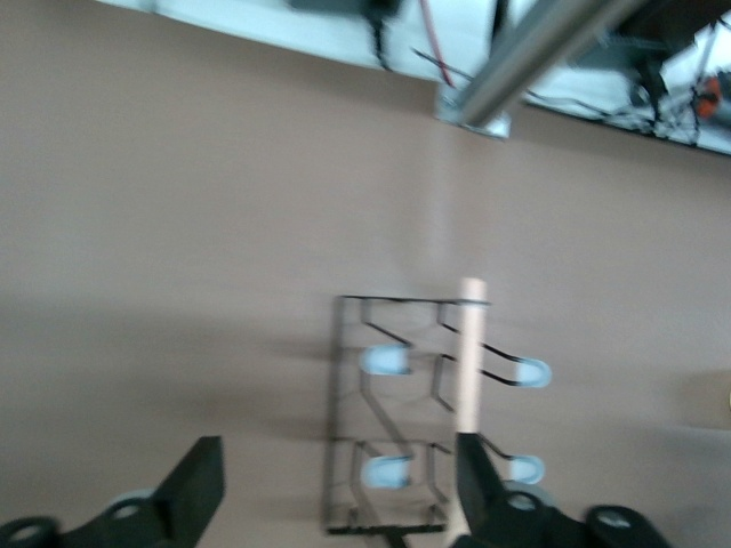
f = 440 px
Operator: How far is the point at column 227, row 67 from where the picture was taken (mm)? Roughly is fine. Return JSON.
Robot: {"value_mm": 429}
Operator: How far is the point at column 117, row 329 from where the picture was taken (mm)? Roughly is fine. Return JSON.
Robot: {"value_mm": 401}
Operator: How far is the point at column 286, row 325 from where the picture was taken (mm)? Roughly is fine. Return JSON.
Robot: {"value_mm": 428}
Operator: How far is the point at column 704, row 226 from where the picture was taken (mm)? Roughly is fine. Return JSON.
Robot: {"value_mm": 519}
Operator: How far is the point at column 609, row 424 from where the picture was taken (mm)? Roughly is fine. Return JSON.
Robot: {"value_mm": 486}
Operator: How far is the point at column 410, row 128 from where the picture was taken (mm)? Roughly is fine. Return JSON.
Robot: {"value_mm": 459}
